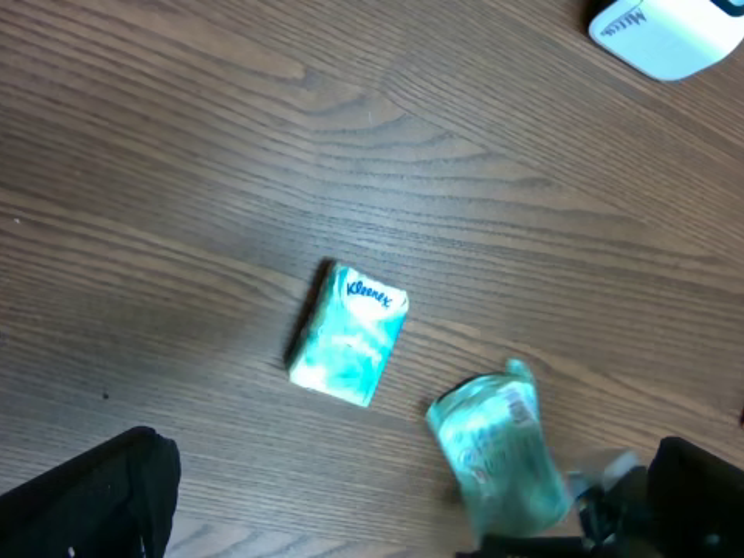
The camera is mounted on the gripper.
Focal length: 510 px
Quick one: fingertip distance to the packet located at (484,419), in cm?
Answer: 25.5
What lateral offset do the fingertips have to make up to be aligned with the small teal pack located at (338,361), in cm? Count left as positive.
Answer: 4.0
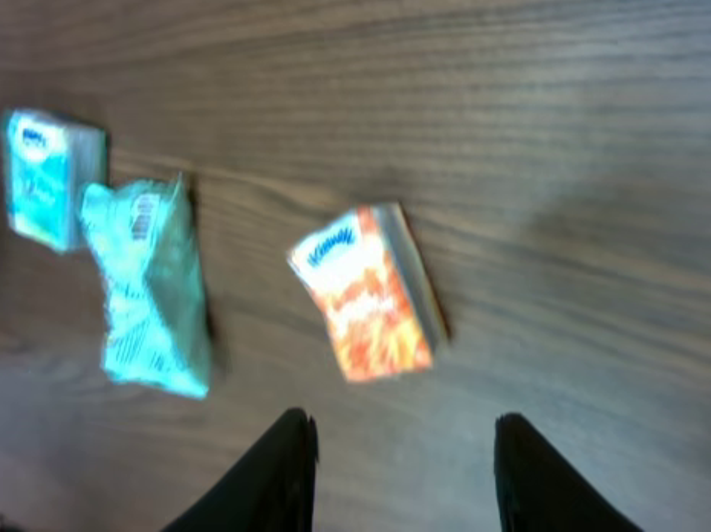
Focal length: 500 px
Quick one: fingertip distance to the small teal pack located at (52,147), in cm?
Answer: 29.3
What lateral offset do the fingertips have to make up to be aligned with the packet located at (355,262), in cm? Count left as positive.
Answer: 2.8
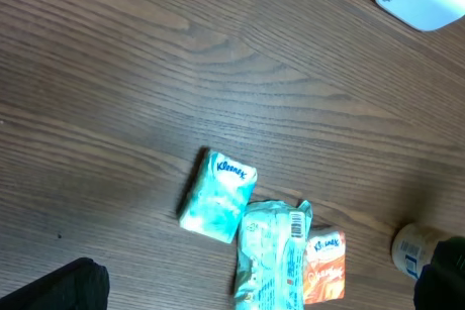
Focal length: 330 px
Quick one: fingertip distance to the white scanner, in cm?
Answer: 35.4
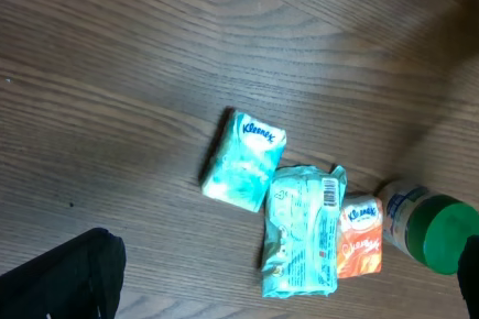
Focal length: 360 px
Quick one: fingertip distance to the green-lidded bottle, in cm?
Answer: 24.4
